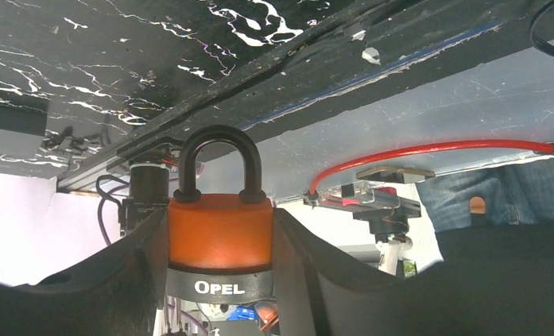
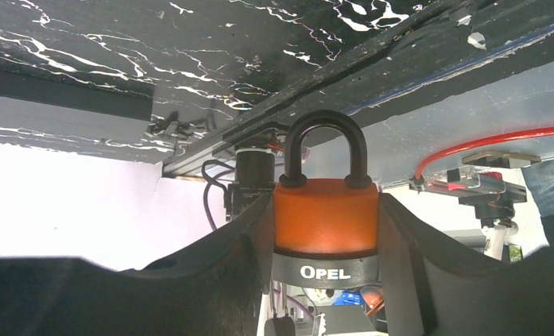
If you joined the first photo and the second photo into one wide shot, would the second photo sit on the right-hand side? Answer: no
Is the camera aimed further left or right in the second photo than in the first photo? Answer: left
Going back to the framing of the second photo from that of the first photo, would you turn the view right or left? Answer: left
